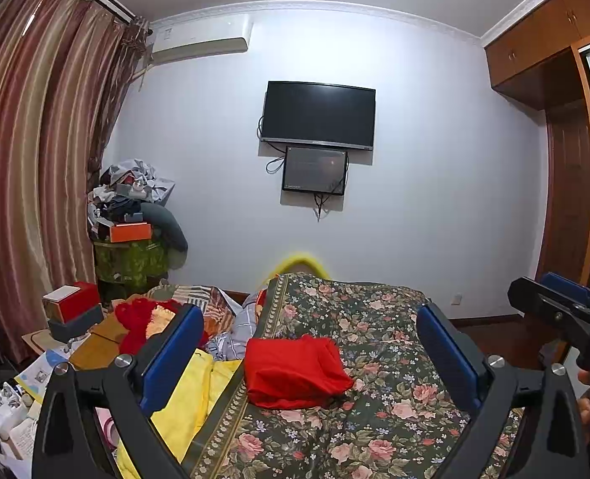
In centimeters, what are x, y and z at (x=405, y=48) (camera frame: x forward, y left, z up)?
(144.2, -83.0, 147.2)

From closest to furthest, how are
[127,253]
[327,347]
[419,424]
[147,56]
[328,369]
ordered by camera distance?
[419,424] < [328,369] < [327,347] < [127,253] < [147,56]

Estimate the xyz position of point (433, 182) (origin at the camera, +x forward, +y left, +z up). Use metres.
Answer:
(1.622, -0.990, 0.404)

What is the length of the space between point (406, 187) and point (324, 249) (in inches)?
28.57

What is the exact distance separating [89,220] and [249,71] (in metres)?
1.56

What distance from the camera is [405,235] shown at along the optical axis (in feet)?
5.61

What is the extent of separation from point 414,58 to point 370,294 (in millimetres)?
1765

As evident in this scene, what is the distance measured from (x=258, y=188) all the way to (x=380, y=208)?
0.85m

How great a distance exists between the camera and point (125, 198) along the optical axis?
4.683 ft

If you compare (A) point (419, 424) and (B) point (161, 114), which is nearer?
(A) point (419, 424)

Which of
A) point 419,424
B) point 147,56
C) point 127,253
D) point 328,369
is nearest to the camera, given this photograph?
point 419,424

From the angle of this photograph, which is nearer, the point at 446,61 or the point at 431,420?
the point at 431,420

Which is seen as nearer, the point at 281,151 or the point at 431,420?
the point at 431,420

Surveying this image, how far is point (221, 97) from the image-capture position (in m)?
1.63

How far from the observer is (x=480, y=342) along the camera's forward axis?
1507 mm

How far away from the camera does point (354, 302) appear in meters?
0.97

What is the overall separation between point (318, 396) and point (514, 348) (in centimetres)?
193.7

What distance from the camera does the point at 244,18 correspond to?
135.7 cm

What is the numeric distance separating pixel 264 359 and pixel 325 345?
179 mm

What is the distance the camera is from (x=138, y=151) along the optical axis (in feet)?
5.71

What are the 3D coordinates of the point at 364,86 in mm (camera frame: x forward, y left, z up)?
(1536, -474, 1079)

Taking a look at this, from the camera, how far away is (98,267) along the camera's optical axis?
1402 mm

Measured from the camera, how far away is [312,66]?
1.54 m
